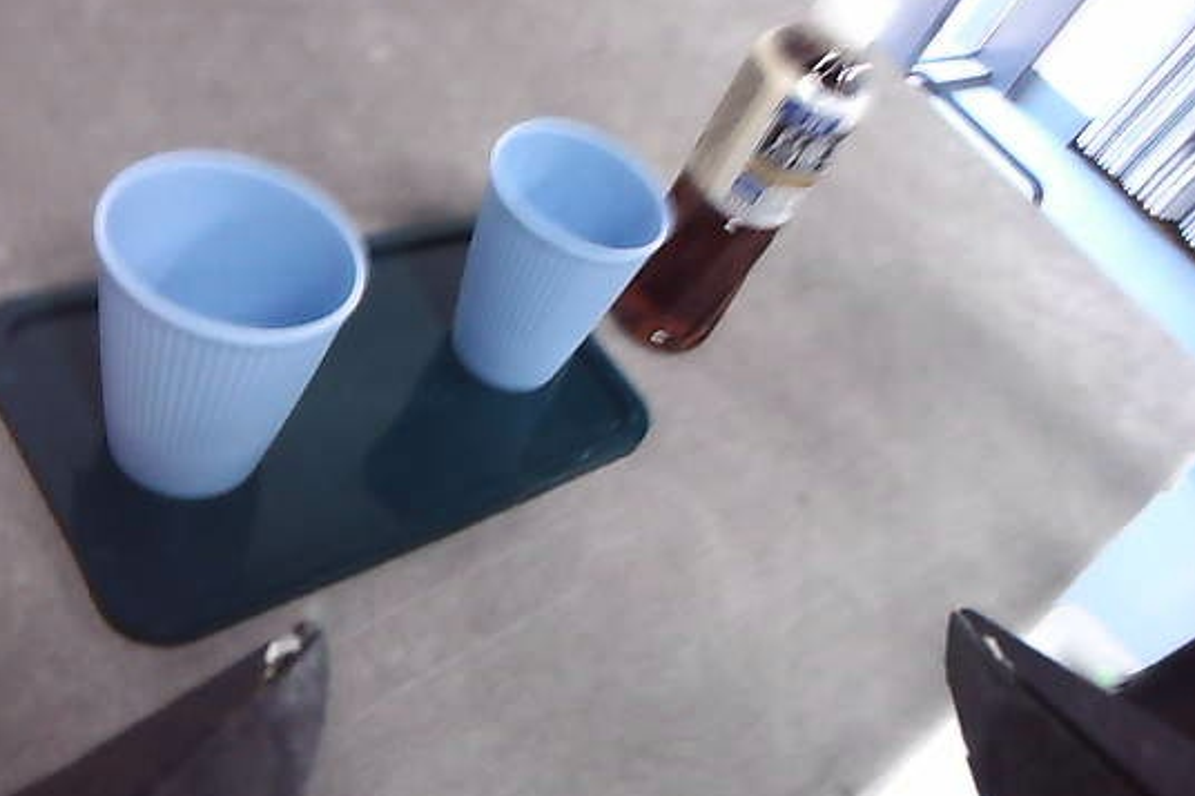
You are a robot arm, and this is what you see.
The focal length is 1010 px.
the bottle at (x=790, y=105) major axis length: 20.1 centimeters
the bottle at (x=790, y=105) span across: 5.8 centimeters
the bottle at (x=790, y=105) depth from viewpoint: 46.2 centimeters
